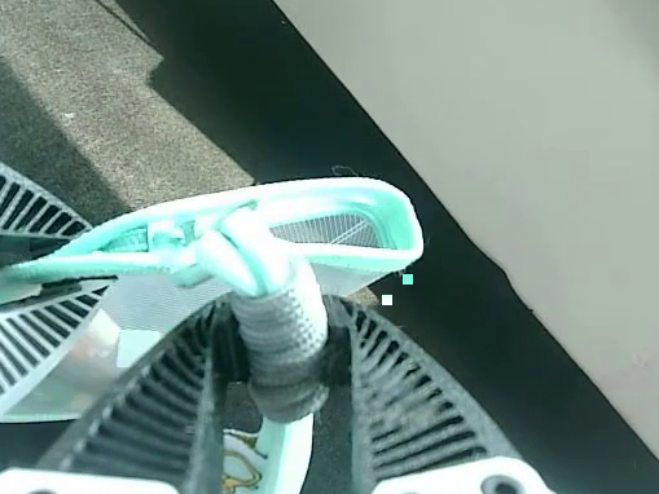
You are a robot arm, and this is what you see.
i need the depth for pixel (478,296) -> approx. 49.6 centimetres
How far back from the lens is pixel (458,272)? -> approx. 49.5 centimetres
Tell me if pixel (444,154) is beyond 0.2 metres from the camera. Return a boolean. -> true
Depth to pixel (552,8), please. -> approx. 33.1 centimetres
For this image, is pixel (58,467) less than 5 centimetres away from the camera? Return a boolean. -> false
